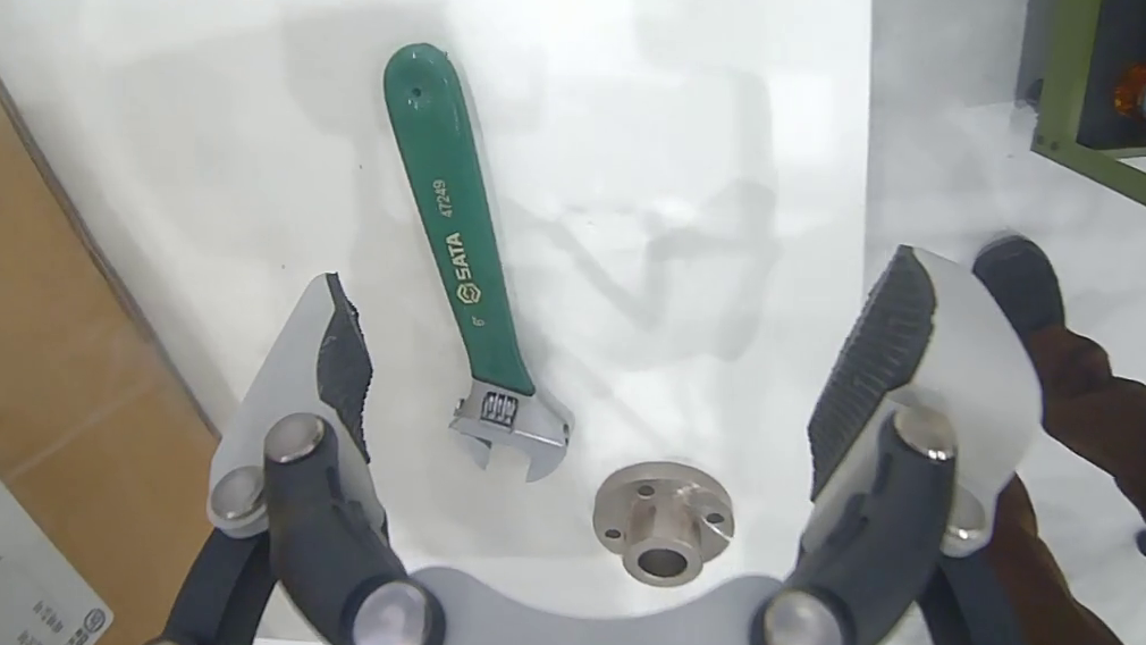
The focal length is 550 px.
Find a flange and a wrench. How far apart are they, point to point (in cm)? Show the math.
Flange: at (664, 527), depth ≈ 19.8 cm
Wrench: at (460, 257), depth ≈ 16.4 cm
Gap across the image ≈ 11.8 cm
Depth gap = 19.8 − 16.4 = 3.4 cm
Distance = √(gap across the image² + depth gap²) = √(11.8² + 3.4²) = 12.3 cm
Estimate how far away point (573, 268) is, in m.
0.17
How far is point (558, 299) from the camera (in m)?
0.17
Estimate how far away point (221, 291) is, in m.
0.19
